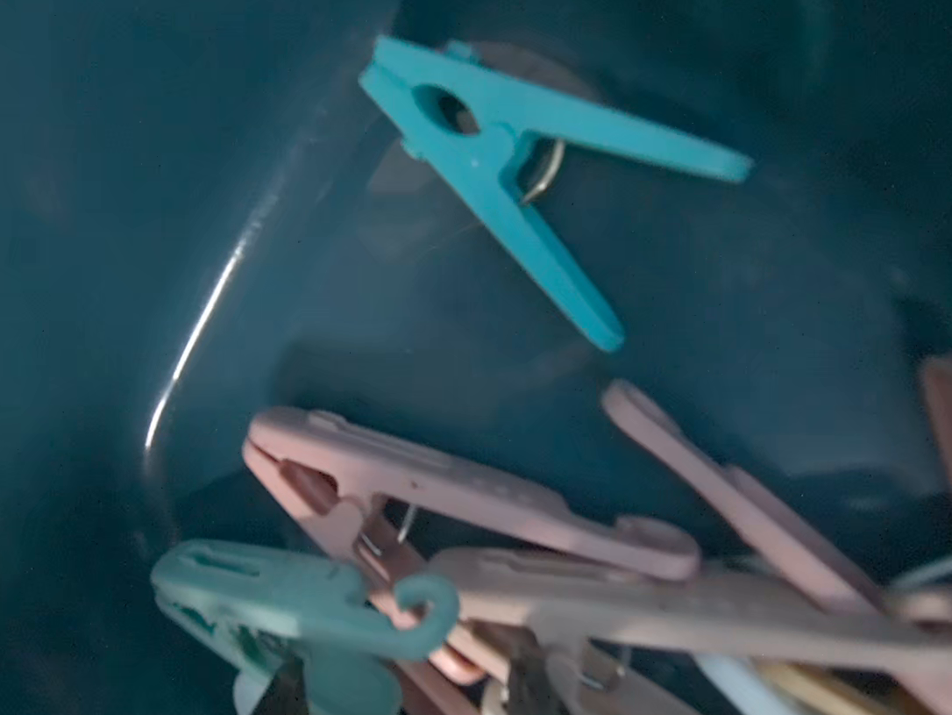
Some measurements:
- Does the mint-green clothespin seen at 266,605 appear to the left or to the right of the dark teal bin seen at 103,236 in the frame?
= right
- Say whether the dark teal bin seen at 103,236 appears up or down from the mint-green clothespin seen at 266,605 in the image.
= up
